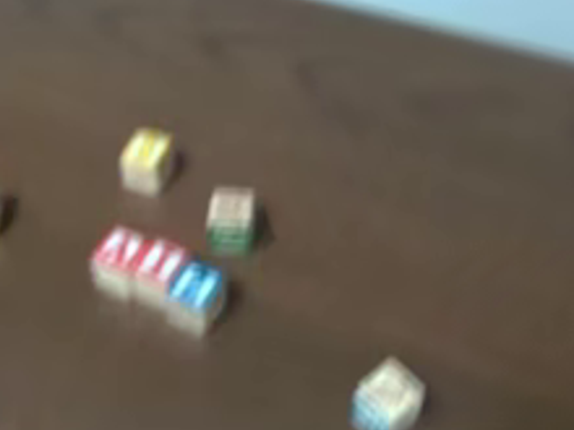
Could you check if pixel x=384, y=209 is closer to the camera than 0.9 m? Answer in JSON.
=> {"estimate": true}
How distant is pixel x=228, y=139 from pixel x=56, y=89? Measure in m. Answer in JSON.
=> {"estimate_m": 0.165}
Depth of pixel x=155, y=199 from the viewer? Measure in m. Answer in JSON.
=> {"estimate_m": 0.648}
